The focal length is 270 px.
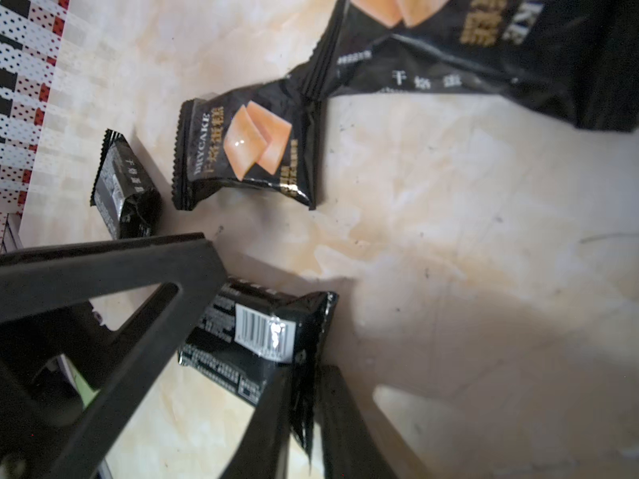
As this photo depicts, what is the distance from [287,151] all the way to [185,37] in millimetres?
127

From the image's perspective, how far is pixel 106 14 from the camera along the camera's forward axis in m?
0.220

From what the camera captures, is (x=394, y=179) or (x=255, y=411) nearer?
(x=255, y=411)

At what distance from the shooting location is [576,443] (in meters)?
0.070

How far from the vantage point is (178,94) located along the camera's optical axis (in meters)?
0.159

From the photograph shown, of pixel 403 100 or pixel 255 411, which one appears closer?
pixel 255 411

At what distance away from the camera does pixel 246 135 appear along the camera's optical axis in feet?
0.342

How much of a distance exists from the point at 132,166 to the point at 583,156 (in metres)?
0.202

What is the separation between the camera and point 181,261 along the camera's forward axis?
8.2 cm

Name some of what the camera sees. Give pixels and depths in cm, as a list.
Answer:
- barcode packet [260,332]: 9.7 cm

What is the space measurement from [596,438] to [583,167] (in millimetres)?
60

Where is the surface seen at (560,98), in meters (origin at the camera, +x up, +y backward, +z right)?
(0.030, -0.064, 0.054)

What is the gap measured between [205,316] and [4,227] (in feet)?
1.542

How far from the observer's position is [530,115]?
0.076 meters

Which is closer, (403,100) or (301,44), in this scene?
(403,100)

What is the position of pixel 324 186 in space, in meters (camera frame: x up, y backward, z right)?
(0.020, -0.106, 0.002)

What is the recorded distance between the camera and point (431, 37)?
0.069 metres

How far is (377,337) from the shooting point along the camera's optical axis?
0.094m
